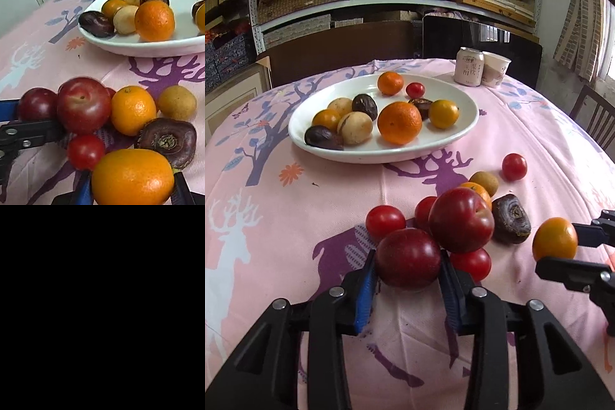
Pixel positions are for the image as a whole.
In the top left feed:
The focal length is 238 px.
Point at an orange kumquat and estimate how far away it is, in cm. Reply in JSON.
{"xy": [132, 187], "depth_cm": 10.1}
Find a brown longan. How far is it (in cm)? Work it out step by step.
Location: (177, 103)
Edges: (158, 97), (197, 107)
Size in the image = √((197 - 158)² + (107 - 97)²) = 40 px
Real size ≈ 3.0 cm
Distance from the camera = focal length · real size / size in the image = 238 · 3.0 / 40 = 17.9 cm
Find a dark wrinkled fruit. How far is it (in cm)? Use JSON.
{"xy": [166, 141], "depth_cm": 15.3}
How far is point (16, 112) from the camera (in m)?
0.19
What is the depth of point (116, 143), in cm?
18.5
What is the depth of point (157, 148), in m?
0.15
